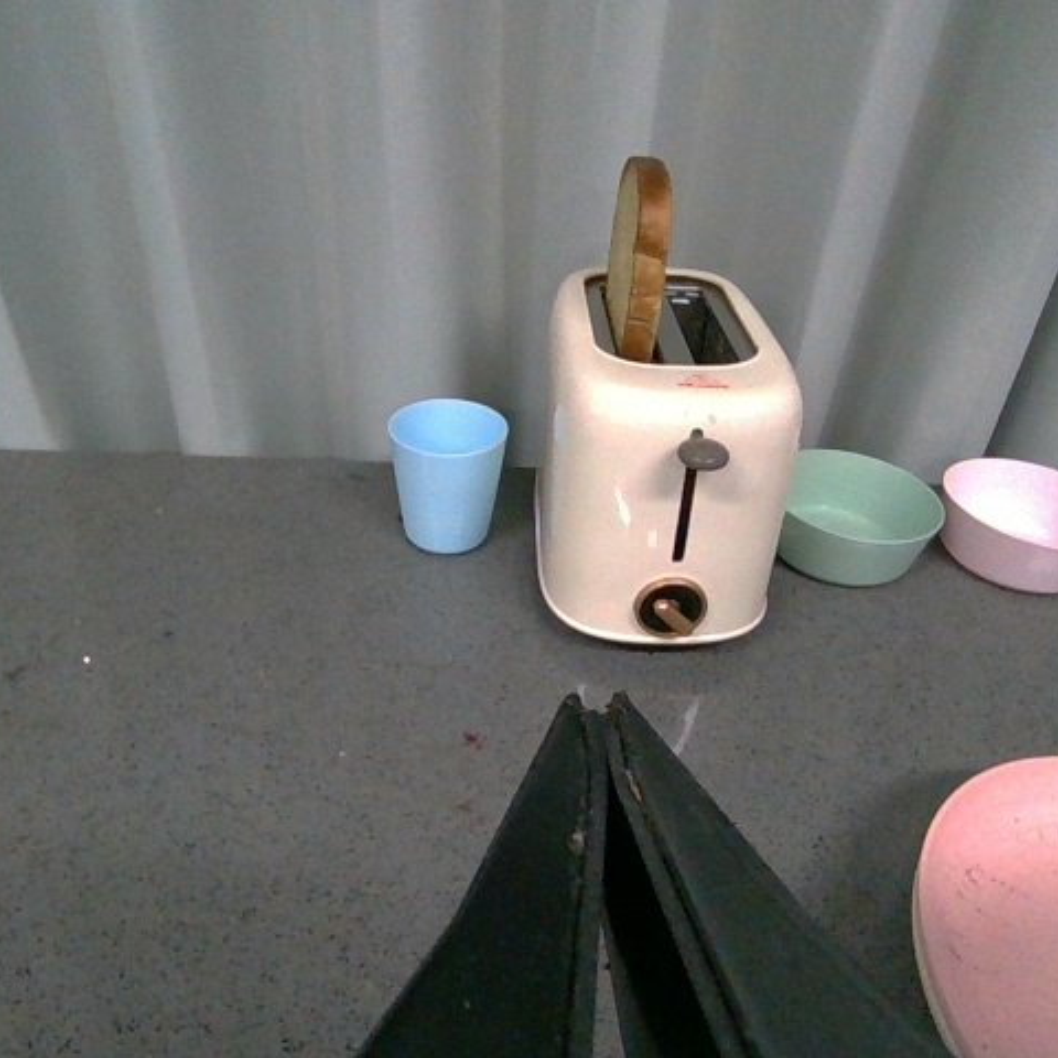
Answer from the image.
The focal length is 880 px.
Can you estimate how wide the toaster actually is (inches)? Round it. 5 inches
Let me know the depth of the toaster. [inches] Round it. 17 inches
